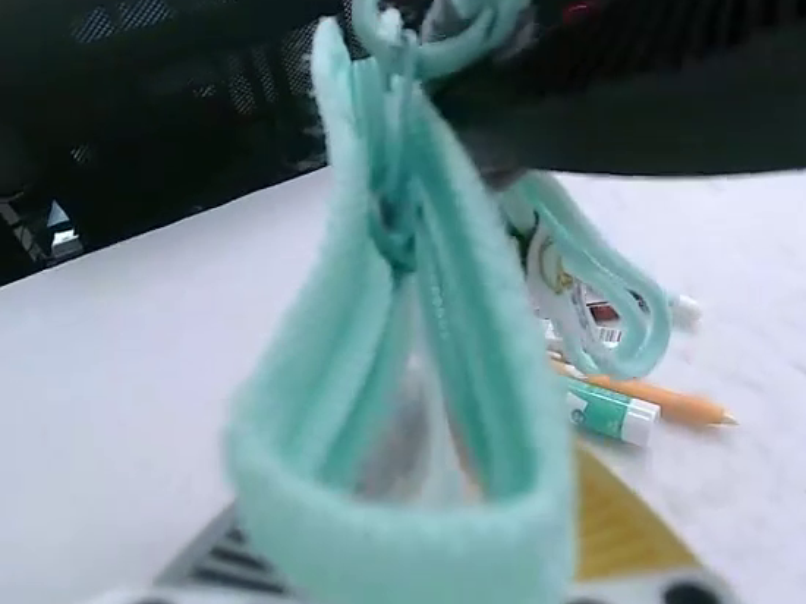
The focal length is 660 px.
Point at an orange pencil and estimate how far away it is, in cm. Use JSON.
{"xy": [679, 406], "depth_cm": 29.8}
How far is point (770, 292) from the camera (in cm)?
34.6
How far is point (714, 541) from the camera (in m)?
0.254
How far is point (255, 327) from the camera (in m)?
0.376
